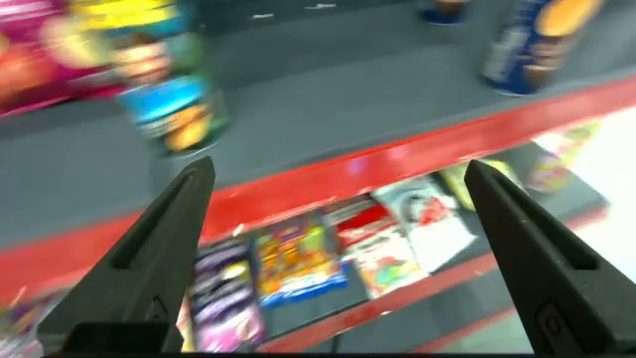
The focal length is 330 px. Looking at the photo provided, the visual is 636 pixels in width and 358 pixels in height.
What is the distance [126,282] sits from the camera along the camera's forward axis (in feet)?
0.247

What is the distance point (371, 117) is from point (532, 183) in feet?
2.231

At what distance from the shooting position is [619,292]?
7.1 centimetres

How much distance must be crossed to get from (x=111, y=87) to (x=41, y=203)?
0.158 m

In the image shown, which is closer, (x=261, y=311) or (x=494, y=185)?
(x=494, y=185)

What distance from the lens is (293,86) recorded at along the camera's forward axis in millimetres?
364

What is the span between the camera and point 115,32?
0.211 meters

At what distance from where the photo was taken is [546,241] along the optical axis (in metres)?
0.085

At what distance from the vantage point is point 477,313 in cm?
99.3

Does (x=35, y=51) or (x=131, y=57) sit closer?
(x=131, y=57)

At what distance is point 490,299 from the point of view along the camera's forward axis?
1020 mm

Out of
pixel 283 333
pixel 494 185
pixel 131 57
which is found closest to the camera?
pixel 494 185

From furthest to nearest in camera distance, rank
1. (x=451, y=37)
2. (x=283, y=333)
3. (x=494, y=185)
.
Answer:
1. (x=283, y=333)
2. (x=451, y=37)
3. (x=494, y=185)

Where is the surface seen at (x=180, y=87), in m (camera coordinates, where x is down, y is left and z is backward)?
(-0.074, 0.104, -0.247)

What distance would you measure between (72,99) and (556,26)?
0.495 metres

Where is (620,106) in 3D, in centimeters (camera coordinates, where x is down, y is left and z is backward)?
(-8.9, -35.4, -37.4)

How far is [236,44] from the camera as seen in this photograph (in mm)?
442

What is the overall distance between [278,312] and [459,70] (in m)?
0.488

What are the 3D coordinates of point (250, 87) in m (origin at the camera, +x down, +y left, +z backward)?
(-0.108, 0.073, -0.364)

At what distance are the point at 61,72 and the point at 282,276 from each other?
0.449 metres

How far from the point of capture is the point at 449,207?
2.362 feet

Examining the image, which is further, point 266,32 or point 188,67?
point 266,32

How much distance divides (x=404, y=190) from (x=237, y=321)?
0.434 meters
